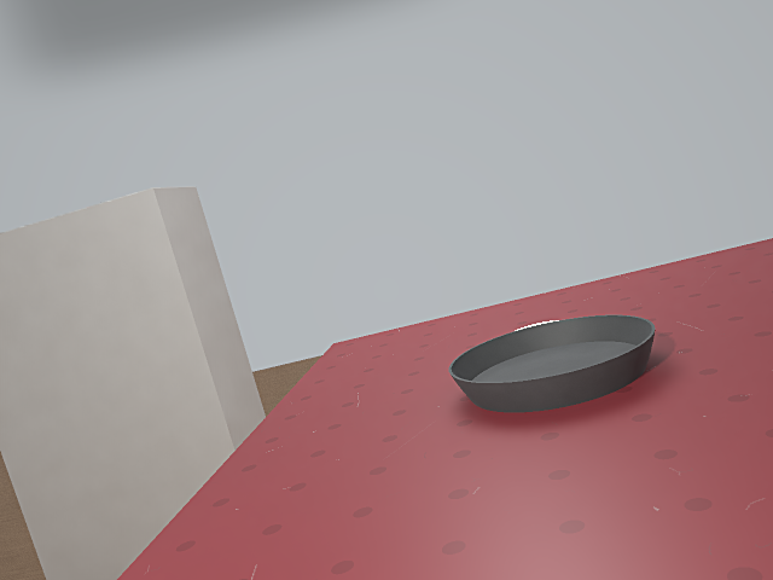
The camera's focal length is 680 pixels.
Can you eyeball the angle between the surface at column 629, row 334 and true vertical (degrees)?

24°

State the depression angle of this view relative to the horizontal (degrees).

7°

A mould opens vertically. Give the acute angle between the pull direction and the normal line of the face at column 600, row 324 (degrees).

69°

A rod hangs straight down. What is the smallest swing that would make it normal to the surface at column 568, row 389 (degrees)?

66°

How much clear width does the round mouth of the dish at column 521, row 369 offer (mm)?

143mm

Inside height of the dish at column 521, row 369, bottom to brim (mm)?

19mm

